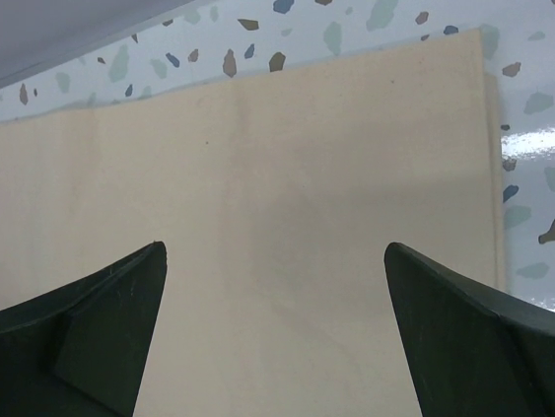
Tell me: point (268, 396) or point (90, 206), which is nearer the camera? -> It's point (268, 396).
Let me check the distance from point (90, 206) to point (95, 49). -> It's about 14.4 centimetres.
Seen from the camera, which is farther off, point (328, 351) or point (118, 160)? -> Point (118, 160), it's more distant.
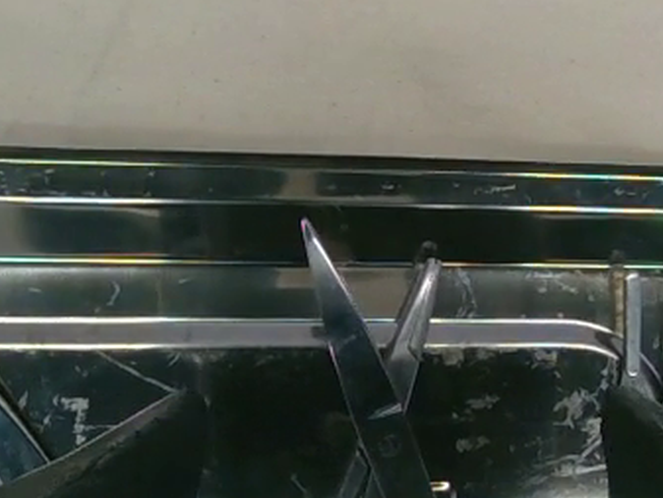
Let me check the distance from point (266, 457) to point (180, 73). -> It's about 8.2 centimetres.
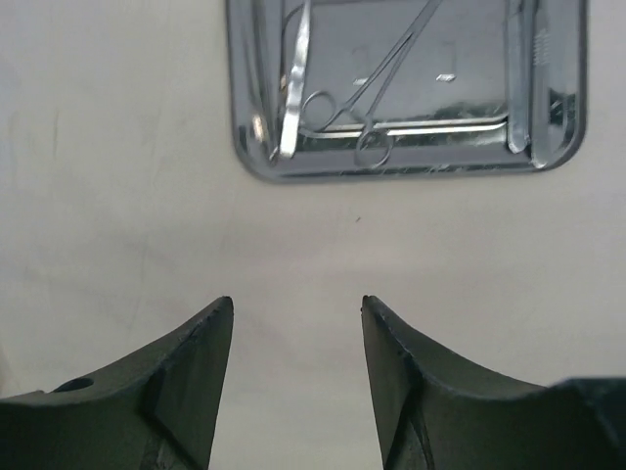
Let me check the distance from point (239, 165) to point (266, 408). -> It's about 18.2 centimetres.
